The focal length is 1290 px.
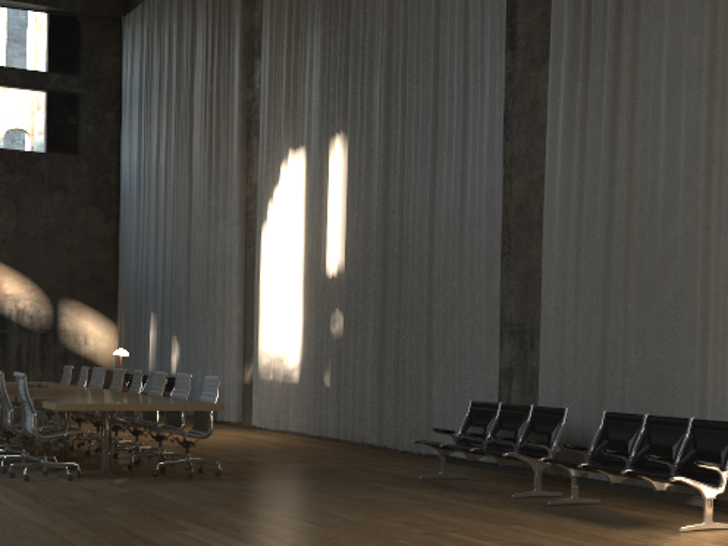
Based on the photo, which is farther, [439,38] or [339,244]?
[339,244]

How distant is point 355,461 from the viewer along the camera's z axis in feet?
50.5

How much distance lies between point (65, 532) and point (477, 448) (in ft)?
14.6

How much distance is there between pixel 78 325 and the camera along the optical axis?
1169 inches

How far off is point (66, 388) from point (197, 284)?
301 inches

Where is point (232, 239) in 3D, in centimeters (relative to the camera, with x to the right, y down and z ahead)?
(-225, -55, 2265)

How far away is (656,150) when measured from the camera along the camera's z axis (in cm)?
1207

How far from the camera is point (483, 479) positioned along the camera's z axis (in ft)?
44.0

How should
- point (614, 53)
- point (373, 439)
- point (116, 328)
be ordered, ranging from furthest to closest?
1. point (116, 328)
2. point (373, 439)
3. point (614, 53)

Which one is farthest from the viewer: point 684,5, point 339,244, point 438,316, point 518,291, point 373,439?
point 339,244

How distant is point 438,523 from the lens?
9.72 m

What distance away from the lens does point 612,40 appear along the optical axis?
12.7 meters

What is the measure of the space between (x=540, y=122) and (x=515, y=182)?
0.78m

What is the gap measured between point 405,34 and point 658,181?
586cm

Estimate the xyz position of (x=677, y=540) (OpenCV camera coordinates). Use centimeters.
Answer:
(223, 190, 894)

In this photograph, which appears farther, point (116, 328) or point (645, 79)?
point (116, 328)

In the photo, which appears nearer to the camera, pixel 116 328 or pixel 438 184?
pixel 438 184

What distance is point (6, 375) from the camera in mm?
28968

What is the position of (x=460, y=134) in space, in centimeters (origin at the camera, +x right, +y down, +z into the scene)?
(116, -164, 1553)

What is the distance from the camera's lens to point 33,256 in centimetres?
2936

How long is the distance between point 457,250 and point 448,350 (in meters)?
1.22

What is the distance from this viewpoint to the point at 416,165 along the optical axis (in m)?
16.5

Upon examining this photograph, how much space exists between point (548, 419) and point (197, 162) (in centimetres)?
1383
